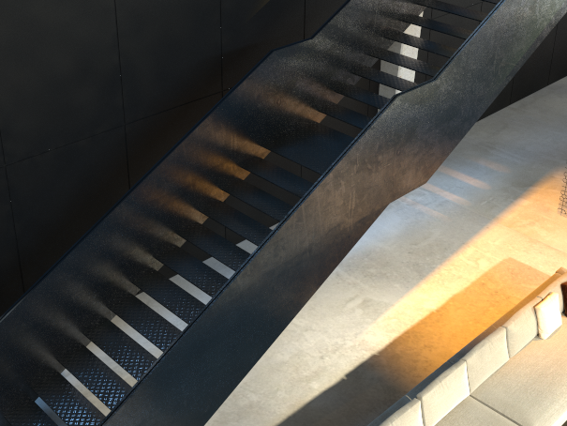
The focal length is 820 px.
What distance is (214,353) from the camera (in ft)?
24.1

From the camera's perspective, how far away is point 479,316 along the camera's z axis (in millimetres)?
9861

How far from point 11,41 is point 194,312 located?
3.15m

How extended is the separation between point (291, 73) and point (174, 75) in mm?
1326

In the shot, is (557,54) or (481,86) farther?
(557,54)

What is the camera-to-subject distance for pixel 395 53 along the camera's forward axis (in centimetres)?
1022

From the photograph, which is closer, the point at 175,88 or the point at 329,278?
the point at 175,88

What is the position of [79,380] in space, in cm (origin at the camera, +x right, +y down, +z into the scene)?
(-198, 161, 821)

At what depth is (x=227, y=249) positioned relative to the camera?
28.6 feet

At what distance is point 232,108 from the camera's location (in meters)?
8.81

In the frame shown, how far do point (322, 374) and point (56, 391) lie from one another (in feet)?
8.95

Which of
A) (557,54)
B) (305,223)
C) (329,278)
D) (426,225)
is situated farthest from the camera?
(557,54)

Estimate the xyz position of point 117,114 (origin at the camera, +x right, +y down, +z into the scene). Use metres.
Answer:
(-1.79, -1.07, 8.86)

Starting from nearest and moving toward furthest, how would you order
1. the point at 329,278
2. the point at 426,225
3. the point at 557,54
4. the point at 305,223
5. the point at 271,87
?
the point at 305,223 < the point at 271,87 < the point at 329,278 < the point at 426,225 < the point at 557,54

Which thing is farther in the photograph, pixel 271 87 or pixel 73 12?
pixel 271 87

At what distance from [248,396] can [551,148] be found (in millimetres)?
7563

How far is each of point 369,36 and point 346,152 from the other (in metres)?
2.91

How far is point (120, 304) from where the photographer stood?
8694 millimetres

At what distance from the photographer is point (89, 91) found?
849cm

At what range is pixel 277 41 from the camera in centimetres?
1017

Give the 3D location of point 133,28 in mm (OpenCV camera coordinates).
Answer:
(-1583, -1942, 8563)

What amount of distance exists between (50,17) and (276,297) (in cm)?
344

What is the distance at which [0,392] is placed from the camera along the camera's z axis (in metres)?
8.09
